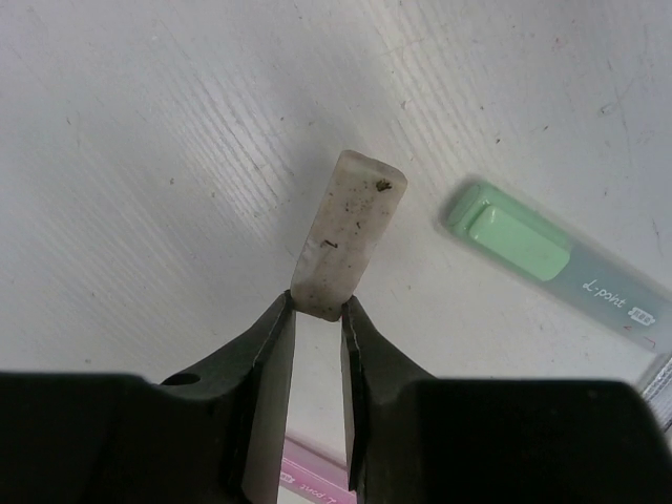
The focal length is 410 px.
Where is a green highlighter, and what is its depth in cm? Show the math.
Position in the image: (486, 219)
Endpoints: (553, 294), (583, 244)
Span in pixels = √((583 - 553)² + (294 - 244)²) = 58 px
Real span ≈ 2.3 cm
Depth = focal length · real span / span in pixels = 410 · 2.3 / 58 = 16.3 cm
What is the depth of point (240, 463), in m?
0.063
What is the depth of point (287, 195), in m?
0.160
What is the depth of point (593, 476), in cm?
2.9
